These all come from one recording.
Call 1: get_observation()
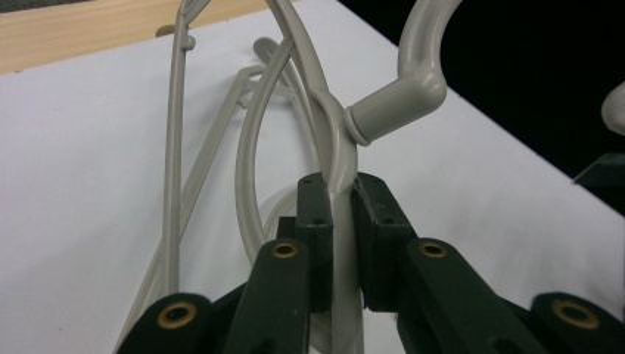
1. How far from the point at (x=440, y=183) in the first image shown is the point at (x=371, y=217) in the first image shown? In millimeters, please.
That's roughly 272 mm.
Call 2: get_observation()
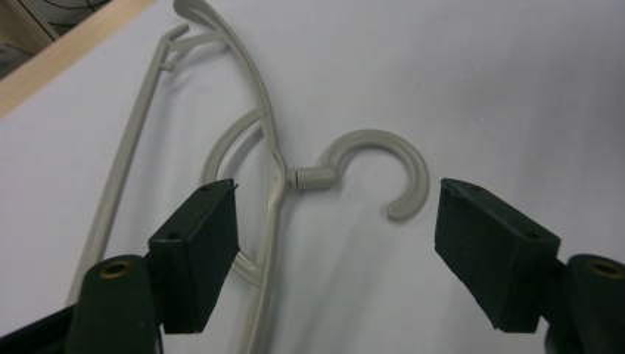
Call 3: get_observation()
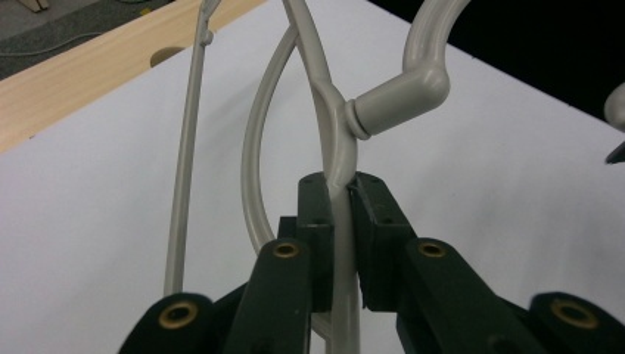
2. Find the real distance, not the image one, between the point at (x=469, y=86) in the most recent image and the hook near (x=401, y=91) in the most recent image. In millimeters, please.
I get 347 mm.
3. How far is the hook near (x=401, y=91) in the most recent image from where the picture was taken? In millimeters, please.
Somewhere near 83 mm.
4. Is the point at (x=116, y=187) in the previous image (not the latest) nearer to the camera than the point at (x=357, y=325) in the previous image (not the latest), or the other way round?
It looks like the point at (x=357, y=325) in the previous image (not the latest) is nearer.
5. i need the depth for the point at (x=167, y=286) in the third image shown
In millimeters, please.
Maybe 207 mm.
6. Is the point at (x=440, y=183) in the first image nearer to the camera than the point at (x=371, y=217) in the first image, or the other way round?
The closer one is the point at (x=371, y=217) in the first image.
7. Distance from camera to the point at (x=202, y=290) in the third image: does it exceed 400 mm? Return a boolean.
false
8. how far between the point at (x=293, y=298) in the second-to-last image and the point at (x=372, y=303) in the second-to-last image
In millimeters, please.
Around 41 mm, point to point.
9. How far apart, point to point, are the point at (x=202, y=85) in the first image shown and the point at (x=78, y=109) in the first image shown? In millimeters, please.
Somewhere around 99 mm.
